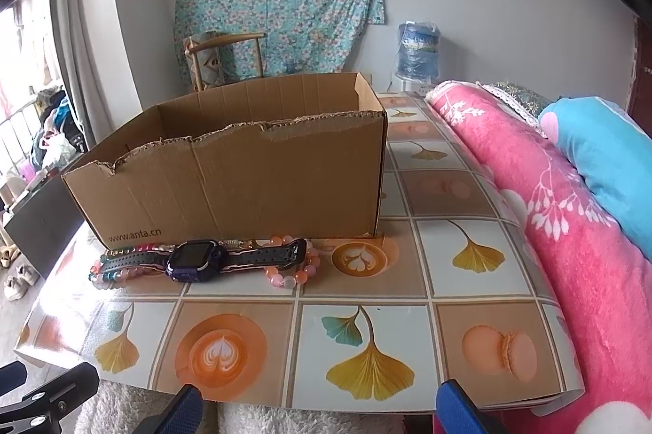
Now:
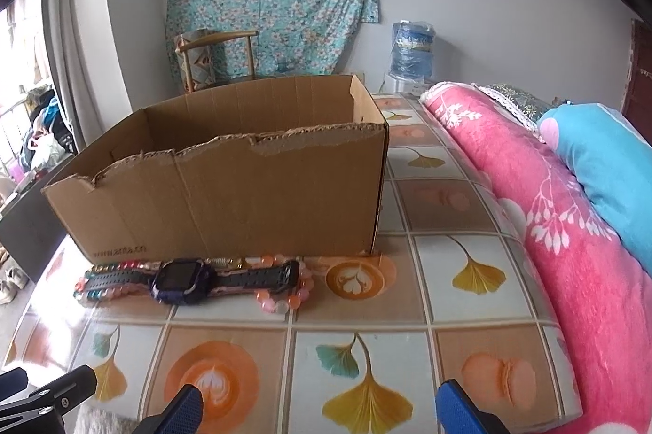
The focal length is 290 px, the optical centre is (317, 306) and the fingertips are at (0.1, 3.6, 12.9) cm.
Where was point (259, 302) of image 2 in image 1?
[268, 278]
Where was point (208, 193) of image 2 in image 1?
[221, 177]
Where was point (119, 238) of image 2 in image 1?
[135, 222]
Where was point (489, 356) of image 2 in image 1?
[489, 328]
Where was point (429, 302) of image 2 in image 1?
[430, 279]
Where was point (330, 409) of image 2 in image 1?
[334, 374]
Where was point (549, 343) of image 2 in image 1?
[548, 319]
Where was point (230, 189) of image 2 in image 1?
[242, 172]
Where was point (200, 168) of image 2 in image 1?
[214, 154]
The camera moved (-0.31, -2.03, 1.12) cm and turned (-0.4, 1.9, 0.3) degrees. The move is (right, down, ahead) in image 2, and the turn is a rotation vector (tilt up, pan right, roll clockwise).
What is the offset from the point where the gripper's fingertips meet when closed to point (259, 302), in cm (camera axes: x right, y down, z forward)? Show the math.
Match in image 1: (268, 278)
Lens distortion: small
Without the rotation = (268, 278) rotated by (0.4, -1.9, -0.3) degrees = (258, 276)
Parallax in y = 276 − 302 = -26 px
Pixels from centre = 276 − 306 = -30 px
Depth = (focal length × move down − pixels from centre × move ahead) ÷ parallax = (290 × (-2.03) − (-30) × 1.12) ÷ (-26) = (-588.7 − (-33.6)) ÷ (-26) = -555.1 ÷ (-26) = 21.4 cm
Right of the camera = (x − centre x) × depth ÷ focal length = (259 − 317) × 21.4 ÷ 290 = -4.3 cm
Down from the camera = (y − centre y) × depth ÷ focal length = (302 − 306) × 21.4 ÷ 290 = -0.3 cm
Offset = (right, down, depth) − fingertips = (-4.3, -0.3, 21.4) − (0.1, 3.6, 12.9) = (-4.4, -3.9, 8.5) cm
Between the fingers? no
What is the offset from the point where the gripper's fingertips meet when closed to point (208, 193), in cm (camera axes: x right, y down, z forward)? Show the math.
Match in image 1: (221, 177)
Lens distortion: too large to triangulate
Depth by eye ≈ 18.4 cm
Right of the camera ≈ -7.8 cm
Down from the camera ≈ -8.0 cm
Offset = (right, down, depth) − fingertips = (-7.8, -8.0, 18.4) − (0.1, 3.6, 12.9) = (-7.9, -11.6, 5.5) cm
Between the fingers? no
